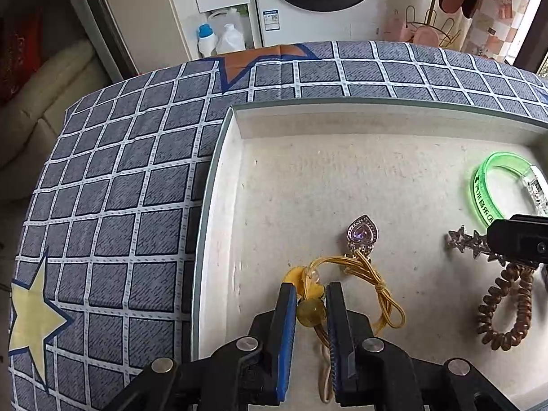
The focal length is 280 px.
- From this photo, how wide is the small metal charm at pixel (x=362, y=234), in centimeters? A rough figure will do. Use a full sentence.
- The small metal charm at pixel (x=362, y=234) has a width of 2 cm.
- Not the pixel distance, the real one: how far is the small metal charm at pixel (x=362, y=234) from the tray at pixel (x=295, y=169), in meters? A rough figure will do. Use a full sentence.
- distance from the small metal charm at pixel (x=362, y=234) to the tray at pixel (x=295, y=169) is roughly 0.07 m
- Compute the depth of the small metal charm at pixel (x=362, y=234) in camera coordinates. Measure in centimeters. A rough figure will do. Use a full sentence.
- Seen from the camera, the small metal charm at pixel (x=362, y=234) lies at a depth of 16 cm.
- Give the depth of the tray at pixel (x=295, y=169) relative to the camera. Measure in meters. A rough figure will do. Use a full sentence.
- The range from the camera to the tray at pixel (x=295, y=169) is 0.19 m.
